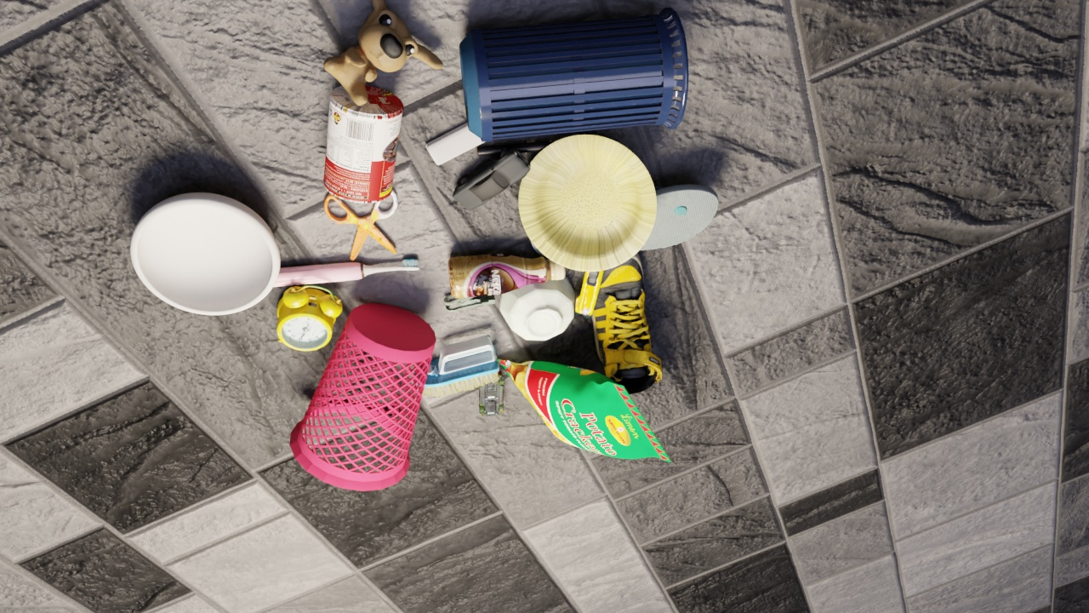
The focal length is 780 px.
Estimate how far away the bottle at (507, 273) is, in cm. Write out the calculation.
Opposite edges: (449, 278), (565, 270)
Real span across the view ≈ 16.7 cm
Apparent span = sqrt((565 - 449)^2 + (278 - 270)^2) = 116 px
Depth = focal length * real span / apparent span = 780 * 16.7 / 116 = 112.3 cm
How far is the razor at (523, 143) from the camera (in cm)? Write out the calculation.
Opposite edges: (480, 145), (571, 135)
Real span across the view ≈ 12.2 cm
Apparent span = sqrt((571 - 480)^2 + (145 - 135)^2) = 92 px
Depth = focal length * real span / apparent span = 780 * 12.2 / 92 = 103.4 cm
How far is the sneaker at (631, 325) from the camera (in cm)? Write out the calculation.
Opposite edges: (611, 269), (636, 393)
Real span across the view ≈ 19.1 cm
Apparent span = sqrt((636 - 611)^2 + (393 - 269)^2) = 126 px
Depth = focal length * real span / apparent span = 780 * 19.1 / 126 = 118.2 cm
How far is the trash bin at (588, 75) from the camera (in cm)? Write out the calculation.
Opposite edges: (464, 89), (688, 66)
Real span across the view ≈ 26.7 cm
Apparent span = sqrt((688 - 464)^2 + (89 - 66)^2) = 225 px
Depth = focal length * real span / apparent span = 780 * 26.7 / 225 = 92.6 cm
